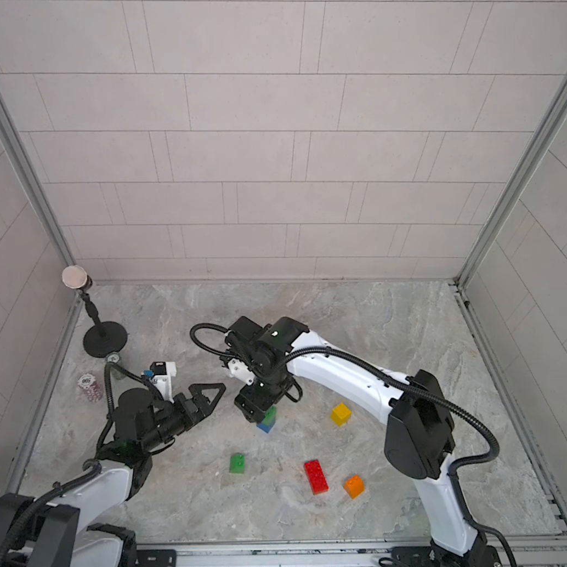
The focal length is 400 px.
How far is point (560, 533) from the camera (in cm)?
79.2
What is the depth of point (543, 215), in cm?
94.9
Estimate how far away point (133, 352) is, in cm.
104.7
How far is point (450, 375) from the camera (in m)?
1.01
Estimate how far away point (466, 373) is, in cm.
101.0
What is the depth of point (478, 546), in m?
0.65
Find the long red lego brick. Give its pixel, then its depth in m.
(314, 470), 0.842 m
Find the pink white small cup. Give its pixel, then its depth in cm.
(94, 393), 93.4 cm
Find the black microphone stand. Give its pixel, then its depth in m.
(107, 339), 1.060 m
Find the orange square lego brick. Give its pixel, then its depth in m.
(355, 486), 0.822 m
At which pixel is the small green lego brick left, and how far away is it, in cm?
(237, 464), 84.6 cm
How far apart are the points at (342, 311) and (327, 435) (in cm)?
37.5
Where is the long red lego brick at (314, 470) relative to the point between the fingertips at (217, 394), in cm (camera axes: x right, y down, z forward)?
20.1, 16.1, 0.9
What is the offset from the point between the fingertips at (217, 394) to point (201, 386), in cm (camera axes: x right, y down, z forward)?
-2.3, -2.9, -7.5
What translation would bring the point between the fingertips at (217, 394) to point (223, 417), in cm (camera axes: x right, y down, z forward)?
0.4, 7.4, 10.4
